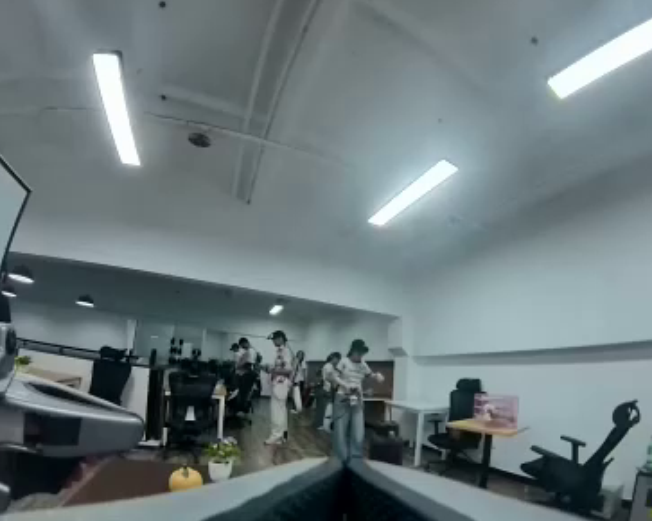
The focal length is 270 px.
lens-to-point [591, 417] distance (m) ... 1.46
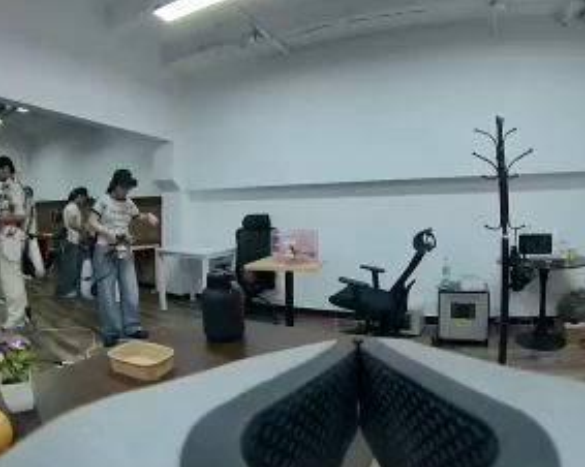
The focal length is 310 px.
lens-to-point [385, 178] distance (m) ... 2.87
